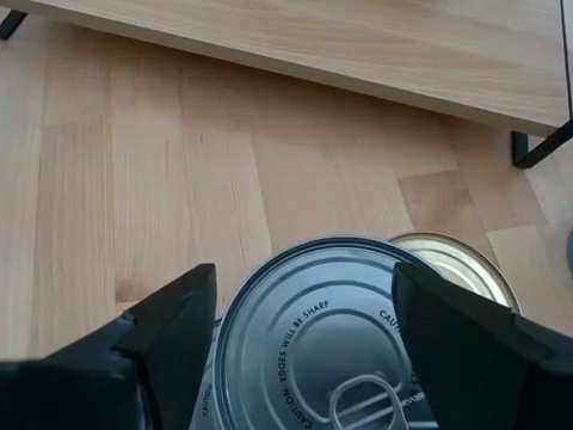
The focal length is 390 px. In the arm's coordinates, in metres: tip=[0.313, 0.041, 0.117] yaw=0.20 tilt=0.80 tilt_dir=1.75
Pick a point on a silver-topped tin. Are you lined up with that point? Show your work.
Silver-topped tin: at (331, 346)
Going straight down, the gripper lands at: (295, 302)
Offset right in the picture ≈ 0.011 m
Offset up in the picture ≈ -0.015 m
Picture right, in the arm's axes = (cos(yaw), sin(yaw)) = (cos(0.20), sin(0.20)) = (0.980, 0.199)
Picture up, in the arm's axes = (-sin(yaw), cos(yaw)) = (-0.199, 0.980)
Move = offset right × picture right + offset up × picture up = 0.011 × (0.980, 0.199) + (-0.015) × (-0.199, 0.980) = (0.014, -0.013) m
New position = tip + move = (0.313, 0.041) + (0.014, -0.013) = (0.327, 0.028) m
Length of the move = √(0.014² + (-0.013)²) = 0.019 m
Lined up (within 0.02 m)? 0.019 < 0.02, so yes
